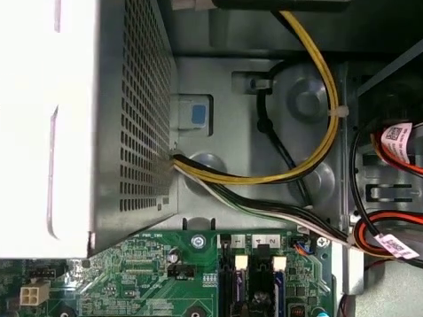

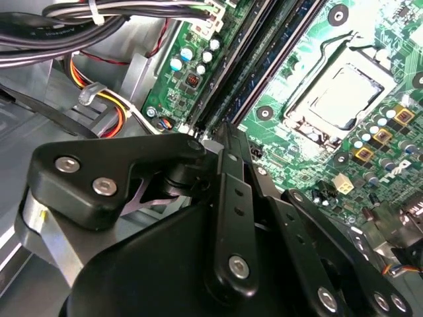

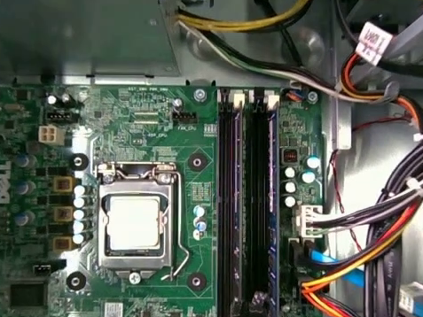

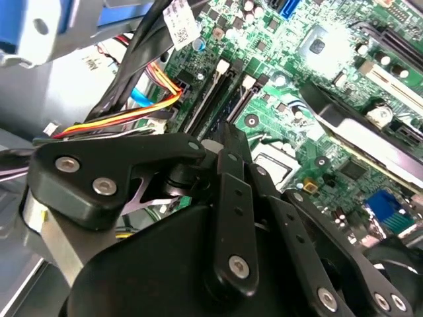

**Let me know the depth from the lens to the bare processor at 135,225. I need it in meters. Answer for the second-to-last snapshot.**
Around 0.217 m.

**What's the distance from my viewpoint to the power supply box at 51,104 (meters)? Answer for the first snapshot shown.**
Around 0.068 m.

